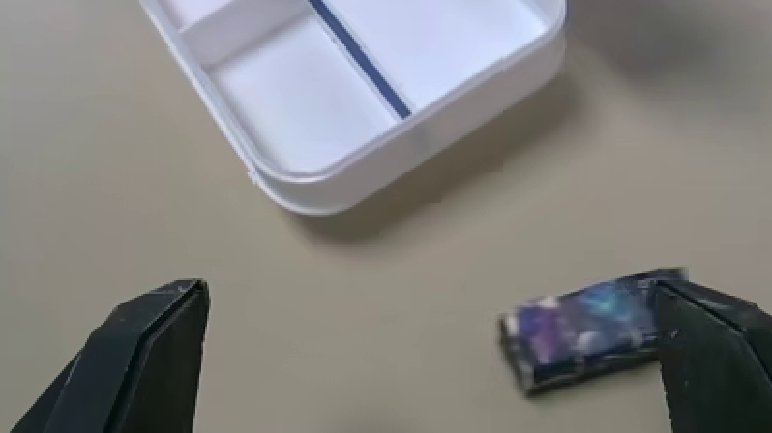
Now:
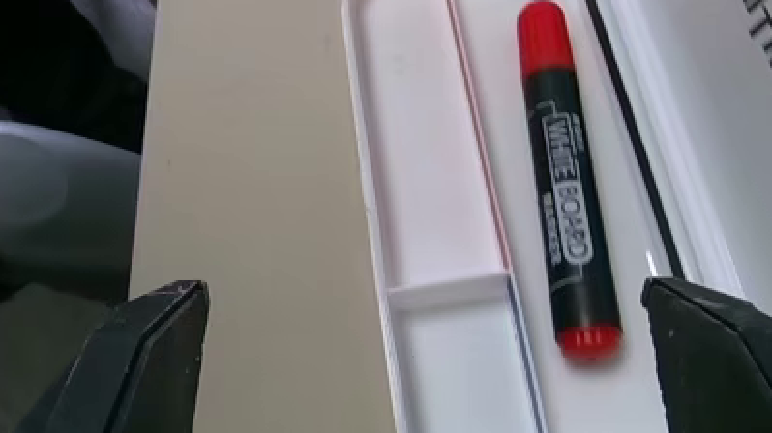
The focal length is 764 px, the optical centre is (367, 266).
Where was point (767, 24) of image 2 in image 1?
out of view
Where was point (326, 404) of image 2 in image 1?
[146, 175]
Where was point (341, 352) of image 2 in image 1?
[145, 125]
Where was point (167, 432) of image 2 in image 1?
on the gripper
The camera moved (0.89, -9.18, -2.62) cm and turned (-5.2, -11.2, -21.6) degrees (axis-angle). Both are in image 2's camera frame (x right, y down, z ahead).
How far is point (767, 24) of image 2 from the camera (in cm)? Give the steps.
In image 1: out of view, so can't triangulate
Depth ~ 18.5 cm
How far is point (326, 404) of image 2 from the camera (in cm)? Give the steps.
In image 1: (146, 175)
Lens distortion: small
Without the rotation = (146, 175) rotated by (5.2, 11.2, 21.6) degrees = (356, 62)
Disparity in y = 62 - 404 = -342 px
Pixels from centre = 62 - 266 = -204 px
Depth = (focal length * move down - pixels from centre * move ahead) / disparity = (764 * (-9.18) - (-204) * (-2.62)) / (-342) = (-7013.52 - 534.48) / (-342) = -7548 / (-342) = 22.1 cm
